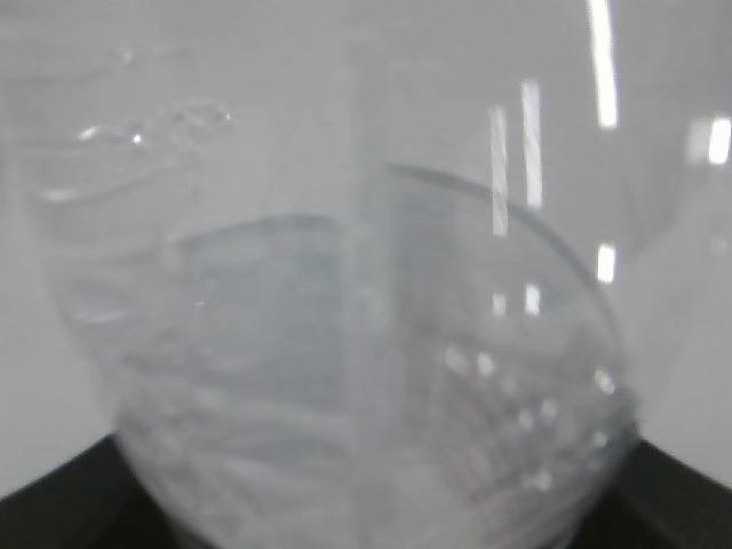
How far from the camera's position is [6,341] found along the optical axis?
383mm

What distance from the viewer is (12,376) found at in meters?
0.378

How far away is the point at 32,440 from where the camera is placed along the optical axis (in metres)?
0.367

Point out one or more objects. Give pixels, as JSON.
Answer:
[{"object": "bottle", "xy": [366, 344]}]

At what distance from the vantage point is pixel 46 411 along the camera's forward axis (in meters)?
0.369
